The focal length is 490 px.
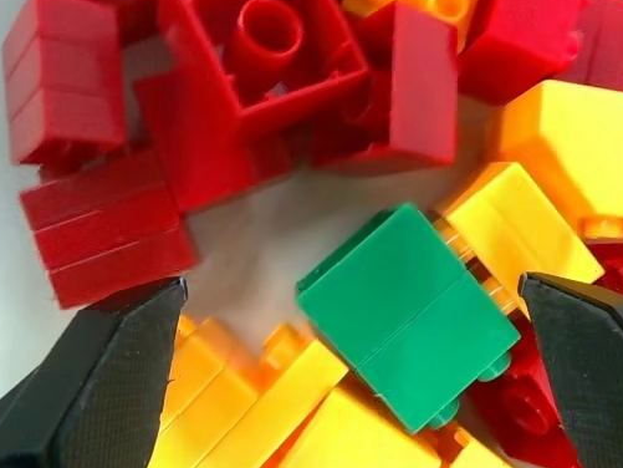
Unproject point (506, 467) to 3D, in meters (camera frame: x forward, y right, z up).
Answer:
(0.112, 0.046, -0.055)

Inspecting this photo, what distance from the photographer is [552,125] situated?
0.11 meters

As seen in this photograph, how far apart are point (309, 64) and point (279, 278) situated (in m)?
0.05

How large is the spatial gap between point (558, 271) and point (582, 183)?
0.02m

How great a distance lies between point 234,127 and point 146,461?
0.06m

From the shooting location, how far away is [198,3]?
0.339ft

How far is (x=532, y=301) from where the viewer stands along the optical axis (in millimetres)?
94

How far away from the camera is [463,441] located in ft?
0.37

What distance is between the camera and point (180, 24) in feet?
0.33

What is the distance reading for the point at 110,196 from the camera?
0.351ft

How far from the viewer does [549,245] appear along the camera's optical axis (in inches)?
4.38

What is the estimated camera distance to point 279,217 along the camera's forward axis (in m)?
0.13

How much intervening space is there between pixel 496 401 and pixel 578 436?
42 millimetres

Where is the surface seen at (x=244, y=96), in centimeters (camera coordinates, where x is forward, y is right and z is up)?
(10.7, -1.4, 2.9)

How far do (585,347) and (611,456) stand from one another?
0.055 ft

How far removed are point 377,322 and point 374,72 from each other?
2.10 inches

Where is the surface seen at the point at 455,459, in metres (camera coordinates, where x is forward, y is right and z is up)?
(0.110, 0.033, -0.052)

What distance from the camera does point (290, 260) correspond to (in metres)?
0.13
